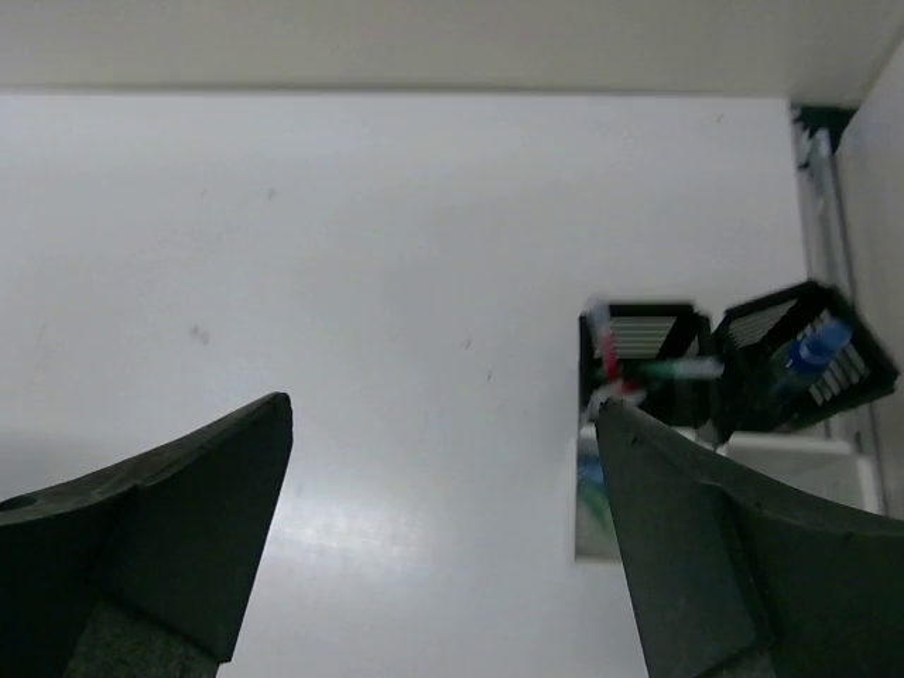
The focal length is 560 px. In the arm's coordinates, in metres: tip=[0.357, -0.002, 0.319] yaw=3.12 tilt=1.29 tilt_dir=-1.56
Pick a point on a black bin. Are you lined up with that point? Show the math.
Black bin: at (754, 328)
Going straight down, the gripper lands at: (508, 522)
Offset right in the image: about 0.185 m
Offset up in the image: about 0.125 m
Image right, in the arm's axes = (cos(yaw), sin(yaw)) = (cos(3.12), sin(3.12)) = (-1.000, 0.022)
Image up, in the arm's axes = (-sin(yaw), cos(yaw)) = (-0.022, -1.000)
Move = offset right * image right + offset up * image up = 0.185 * (-1.000, 0.022) + 0.125 * (-0.022, -1.000) = (-0.188, -0.121) m
Target = tip + move = (0.357, -0.002) + (-0.188, -0.121) = (0.169, -0.123) m
Distance to move = sqrt((-0.188)^2 + (-0.121)^2) = 0.224 m
Lined up (within 0.02 m)? 0.224 >= 0.02, so no
